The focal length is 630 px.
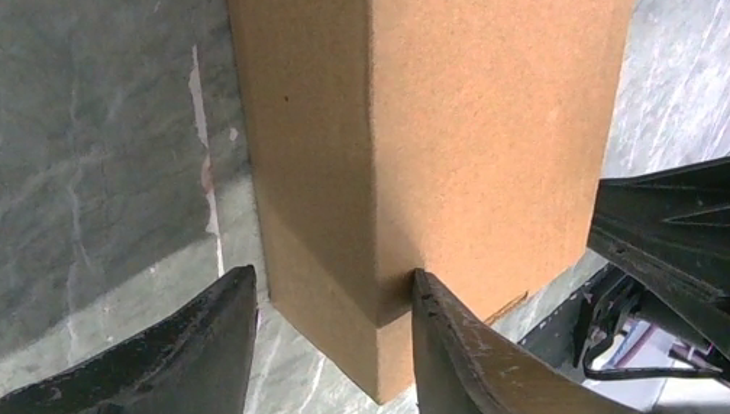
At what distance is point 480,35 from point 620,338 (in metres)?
0.428

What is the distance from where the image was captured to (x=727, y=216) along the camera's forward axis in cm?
20.7

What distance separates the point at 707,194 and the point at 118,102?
0.646 ft

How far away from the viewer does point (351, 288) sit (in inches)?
5.83

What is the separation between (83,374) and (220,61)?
83 millimetres

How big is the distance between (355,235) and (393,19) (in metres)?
0.048

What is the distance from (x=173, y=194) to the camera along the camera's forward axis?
5.90 inches

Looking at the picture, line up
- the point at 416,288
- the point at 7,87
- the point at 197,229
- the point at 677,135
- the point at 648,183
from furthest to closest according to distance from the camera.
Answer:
the point at 677,135 → the point at 648,183 → the point at 197,229 → the point at 416,288 → the point at 7,87

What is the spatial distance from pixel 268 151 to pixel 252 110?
0.010 meters

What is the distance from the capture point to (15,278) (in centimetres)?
12.9

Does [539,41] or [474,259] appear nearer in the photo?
[539,41]

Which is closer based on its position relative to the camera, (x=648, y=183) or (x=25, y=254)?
(x=25, y=254)

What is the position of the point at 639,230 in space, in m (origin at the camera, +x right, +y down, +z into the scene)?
(0.092, 0.008, 0.210)

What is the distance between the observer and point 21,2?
110 millimetres

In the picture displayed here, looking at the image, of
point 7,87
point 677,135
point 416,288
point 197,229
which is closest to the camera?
point 7,87

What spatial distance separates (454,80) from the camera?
0.126 m

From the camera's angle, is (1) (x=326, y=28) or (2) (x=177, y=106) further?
(2) (x=177, y=106)

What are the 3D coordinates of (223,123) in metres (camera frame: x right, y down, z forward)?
(-0.035, -0.020, 0.153)

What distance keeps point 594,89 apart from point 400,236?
75mm

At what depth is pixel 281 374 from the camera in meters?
0.211

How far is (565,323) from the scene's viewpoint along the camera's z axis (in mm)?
417

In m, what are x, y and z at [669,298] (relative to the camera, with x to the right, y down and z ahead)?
(0.102, 0.031, 0.209)

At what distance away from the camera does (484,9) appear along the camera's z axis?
0.124 meters
